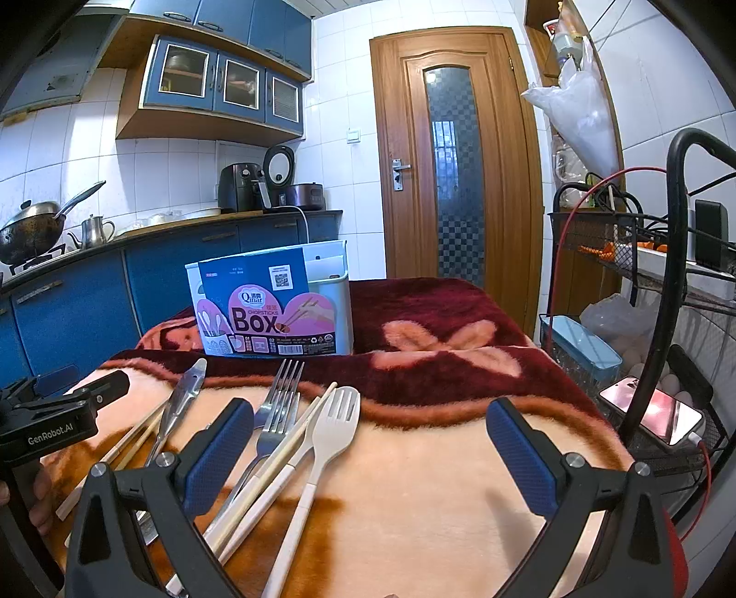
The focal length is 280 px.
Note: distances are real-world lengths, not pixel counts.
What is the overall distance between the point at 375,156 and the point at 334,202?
0.375 metres

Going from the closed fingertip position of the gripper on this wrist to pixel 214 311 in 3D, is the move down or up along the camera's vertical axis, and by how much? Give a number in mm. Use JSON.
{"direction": "up", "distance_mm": 45}

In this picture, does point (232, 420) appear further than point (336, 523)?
No

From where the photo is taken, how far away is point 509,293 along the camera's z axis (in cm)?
137.4

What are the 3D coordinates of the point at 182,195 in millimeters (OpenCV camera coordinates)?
(-942, -625, 1097)

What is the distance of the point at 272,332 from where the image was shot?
0.897ft

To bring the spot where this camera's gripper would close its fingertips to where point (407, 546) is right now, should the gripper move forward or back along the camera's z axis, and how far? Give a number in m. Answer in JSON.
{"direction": "back", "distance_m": 0.032}

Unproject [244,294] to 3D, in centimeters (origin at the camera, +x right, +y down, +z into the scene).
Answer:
(-12.2, -2.4, 25.7)

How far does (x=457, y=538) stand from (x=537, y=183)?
1520 mm

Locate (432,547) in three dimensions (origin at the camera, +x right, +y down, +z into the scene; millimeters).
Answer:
(29, 103, 95)

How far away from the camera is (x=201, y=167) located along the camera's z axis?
1156 millimetres

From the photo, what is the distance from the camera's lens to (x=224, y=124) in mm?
1014

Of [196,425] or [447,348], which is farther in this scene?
[447,348]

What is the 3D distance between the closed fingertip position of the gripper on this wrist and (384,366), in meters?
0.128

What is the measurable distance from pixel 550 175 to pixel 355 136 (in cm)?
109.1

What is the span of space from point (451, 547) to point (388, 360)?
18.5 centimetres

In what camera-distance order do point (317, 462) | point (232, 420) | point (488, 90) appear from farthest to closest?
point (488, 90) > point (317, 462) > point (232, 420)

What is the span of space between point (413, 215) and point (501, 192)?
48.9 cm

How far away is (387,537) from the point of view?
10.3 centimetres

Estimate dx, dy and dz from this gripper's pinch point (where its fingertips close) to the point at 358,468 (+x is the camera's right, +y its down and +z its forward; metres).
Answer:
(-0.007, 0.050, 0.018)

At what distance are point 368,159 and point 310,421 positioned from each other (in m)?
1.568

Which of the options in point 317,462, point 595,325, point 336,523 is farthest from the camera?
point 595,325

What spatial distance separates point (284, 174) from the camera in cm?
151.7

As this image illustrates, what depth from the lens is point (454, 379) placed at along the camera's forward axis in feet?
0.743

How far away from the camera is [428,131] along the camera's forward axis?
122.0cm

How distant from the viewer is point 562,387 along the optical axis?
19.2 cm

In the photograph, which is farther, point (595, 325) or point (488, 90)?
point (488, 90)
